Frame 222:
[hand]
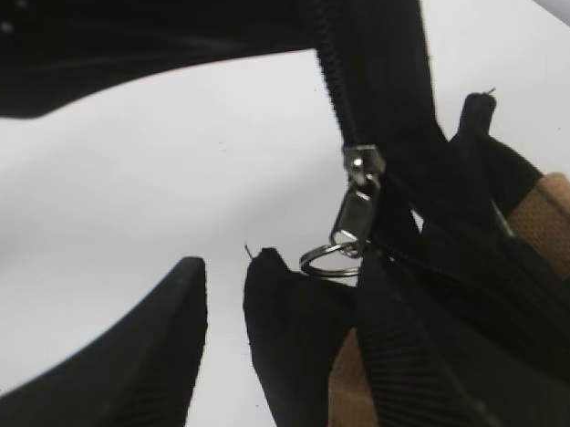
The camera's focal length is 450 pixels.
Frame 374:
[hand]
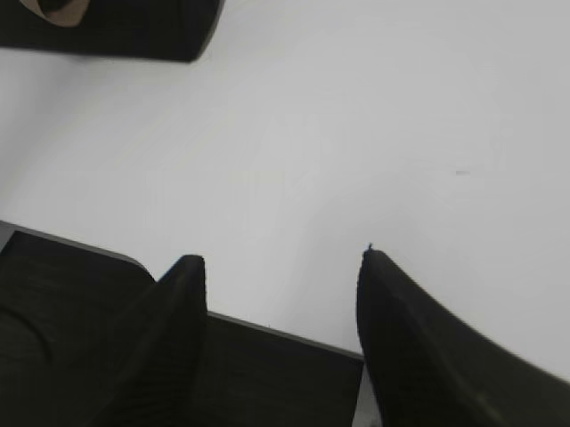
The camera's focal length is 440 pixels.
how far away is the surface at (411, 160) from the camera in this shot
38.1 centimeters

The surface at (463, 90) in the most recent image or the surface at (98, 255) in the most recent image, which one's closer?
the surface at (98, 255) in the most recent image

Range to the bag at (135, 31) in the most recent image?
43.4 centimeters

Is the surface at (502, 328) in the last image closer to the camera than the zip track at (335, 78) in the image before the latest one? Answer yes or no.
no

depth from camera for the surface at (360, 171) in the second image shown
37.6 centimeters

